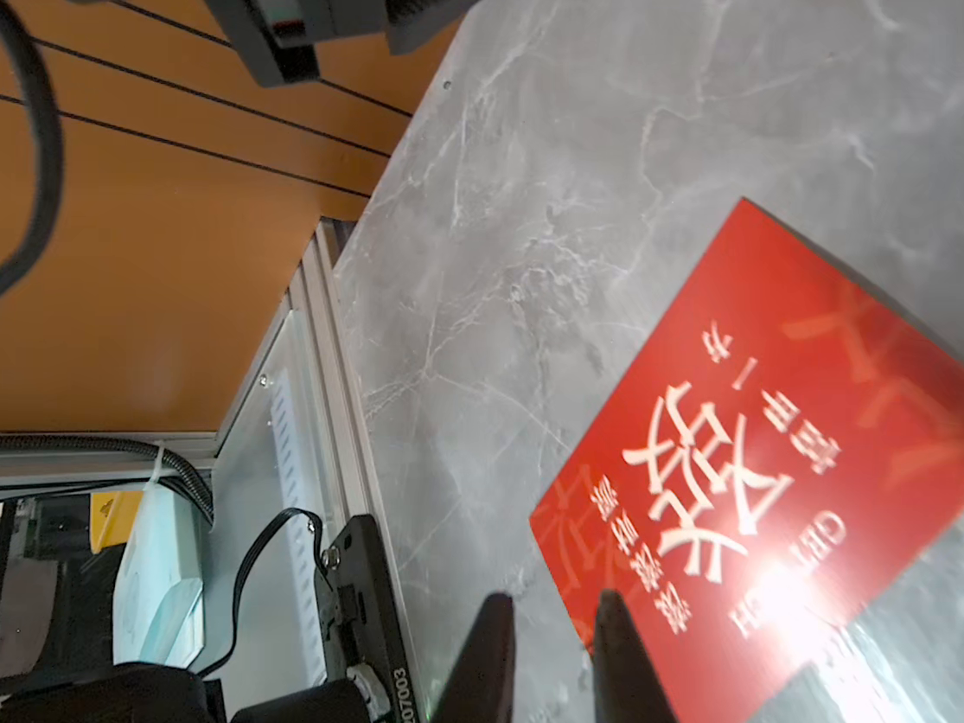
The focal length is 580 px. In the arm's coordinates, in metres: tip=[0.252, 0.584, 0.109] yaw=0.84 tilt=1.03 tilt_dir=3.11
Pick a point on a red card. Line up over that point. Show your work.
Red card: at (790, 446)
Spot straight below the gripper: (802, 560)
Gap right in the picture ≈ 0.000 m
Gap up in the picture ≈ 0.027 m
Picture right, in the arm's axes = (cos(yaw), sin(yaw)) = (cos(0.84), sin(0.84)) = (0.667, 0.745)
Picture up, in the arm's axes = (-sin(yaw), cos(yaw)) = (-0.745, 0.667)
Move = gap right × picture right + gap up × picture up = 0.000 × (0.667, 0.745) + 0.027 × (-0.745, 0.667) = (-0.020, 0.018) m
Target = tip + move = (0.252, 0.584) + (-0.020, 0.018) = (0.232, 0.602) m
Length of the move = √((-0.020)² + 0.018²) = 0.027 m
Lined up before moving (within 0.02 m)? 0.027 ≥ 0.02, so no
